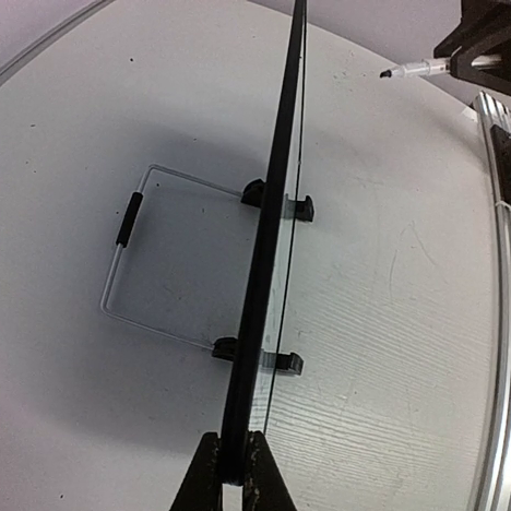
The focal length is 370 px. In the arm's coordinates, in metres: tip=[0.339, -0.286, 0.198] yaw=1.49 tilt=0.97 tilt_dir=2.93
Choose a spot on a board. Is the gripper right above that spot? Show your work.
Board: pixel (270, 208)
Where the gripper would land: (193, 445)
Offset right in the image ≈ 0.005 m
Offset up in the image ≈ 0.061 m
Image right, in the arm's axes = (cos(yaw), sin(yaw)) = (cos(1.49), sin(1.49)) = (0.081, 0.997)
Image up, in the arm's axes = (-sin(yaw), cos(yaw)) = (-0.997, 0.081)
Move = offset right * image right + offset up * image up = 0.005 * (0.081, 0.997) + 0.061 * (-0.997, 0.081) = (-0.060, 0.010) m
Goal = tip + move = (0.339, -0.286) + (-0.060, 0.010) = (0.279, -0.276) m
Length of the move = sqrt((-0.060)^2 + 0.010^2) = 0.061 m
Lined up (within 0.02 m)? 0.061 >= 0.02, so no
